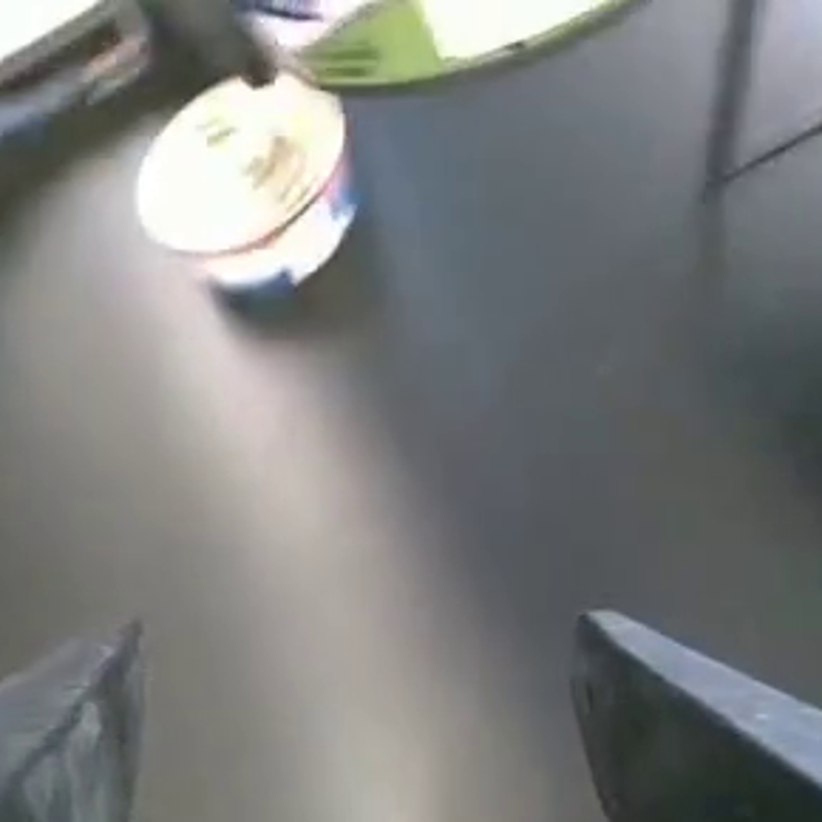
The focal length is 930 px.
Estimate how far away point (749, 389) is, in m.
0.33
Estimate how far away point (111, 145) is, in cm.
47.9
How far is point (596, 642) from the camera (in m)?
0.10
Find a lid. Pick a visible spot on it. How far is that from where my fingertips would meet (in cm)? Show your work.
Where the fingertips would meet: pixel (386, 665), depth ≈ 10.9 cm
Lid: pixel (245, 157), depth ≈ 38.7 cm
Ahead = object depth - fingertip depth = 38.7 - 10.9 = 27.8 cm
Right of the fingertips ≈ -3.2 cm
Down from the fingertips ≈ -16.6 cm
Total distance = √(ahead² + right² + down²) = √(27.8² + (-3.2)² + (-16.6)²) = 32.5 cm
